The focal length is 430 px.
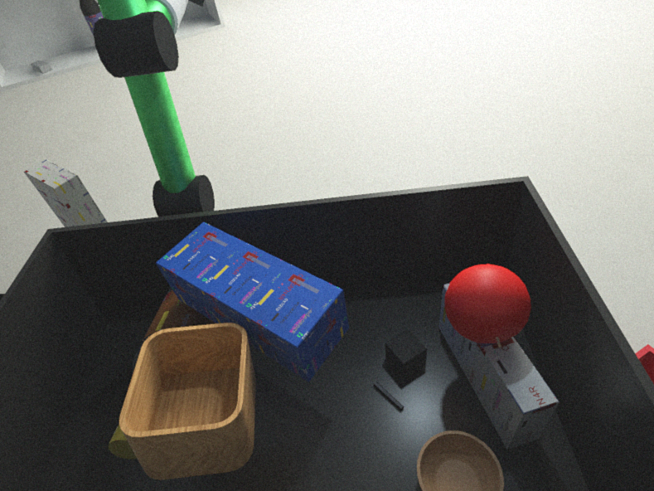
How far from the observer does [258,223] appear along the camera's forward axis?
0.54m

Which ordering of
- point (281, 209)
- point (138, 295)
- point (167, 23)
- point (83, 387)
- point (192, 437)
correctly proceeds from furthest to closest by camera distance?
point (138, 295)
point (83, 387)
point (281, 209)
point (167, 23)
point (192, 437)

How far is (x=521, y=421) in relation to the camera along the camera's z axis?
1.329ft

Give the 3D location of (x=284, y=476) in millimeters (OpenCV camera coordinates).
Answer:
(-45, 248, 461)

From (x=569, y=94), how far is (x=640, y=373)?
2.681 feet

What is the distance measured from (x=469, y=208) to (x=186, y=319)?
362mm

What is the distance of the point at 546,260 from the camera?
0.46 m

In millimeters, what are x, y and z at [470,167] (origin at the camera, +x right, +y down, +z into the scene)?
(270, -146, 810)

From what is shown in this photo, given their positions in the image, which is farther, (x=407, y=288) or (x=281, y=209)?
(x=407, y=288)

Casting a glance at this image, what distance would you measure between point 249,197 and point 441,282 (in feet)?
1.32

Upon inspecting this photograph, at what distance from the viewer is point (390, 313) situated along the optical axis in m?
0.59

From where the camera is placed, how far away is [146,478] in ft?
1.56

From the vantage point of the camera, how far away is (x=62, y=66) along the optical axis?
1474 millimetres

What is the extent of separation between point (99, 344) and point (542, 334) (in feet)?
1.94

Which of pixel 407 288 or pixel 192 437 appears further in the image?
pixel 407 288

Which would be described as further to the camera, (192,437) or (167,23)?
(167,23)

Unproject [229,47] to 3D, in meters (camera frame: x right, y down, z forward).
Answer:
(-0.328, -0.662, 1.440)

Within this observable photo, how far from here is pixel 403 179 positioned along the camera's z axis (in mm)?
810

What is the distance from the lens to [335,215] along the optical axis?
53.3 cm

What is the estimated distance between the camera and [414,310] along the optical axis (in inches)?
23.34

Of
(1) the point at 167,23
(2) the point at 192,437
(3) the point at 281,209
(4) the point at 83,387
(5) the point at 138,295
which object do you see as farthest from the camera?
(5) the point at 138,295

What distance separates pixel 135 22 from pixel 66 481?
50.1cm

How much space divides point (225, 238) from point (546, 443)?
1.333ft
